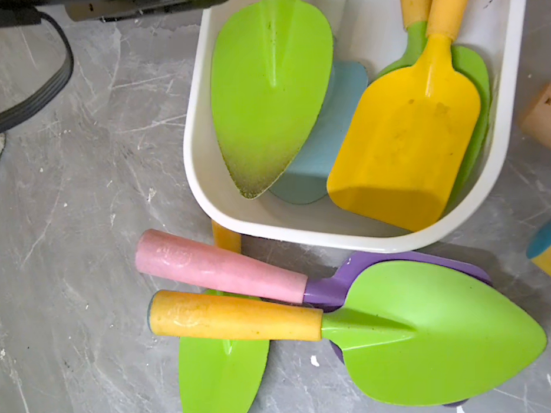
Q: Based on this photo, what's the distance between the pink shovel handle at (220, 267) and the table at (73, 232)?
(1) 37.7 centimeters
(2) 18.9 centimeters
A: 2
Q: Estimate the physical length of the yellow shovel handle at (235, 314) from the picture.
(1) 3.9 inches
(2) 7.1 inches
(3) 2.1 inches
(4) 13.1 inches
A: 1
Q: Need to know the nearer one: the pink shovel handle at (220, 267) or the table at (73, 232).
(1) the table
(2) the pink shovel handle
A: 2
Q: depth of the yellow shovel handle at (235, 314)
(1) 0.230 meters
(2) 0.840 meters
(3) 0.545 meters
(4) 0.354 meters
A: 1
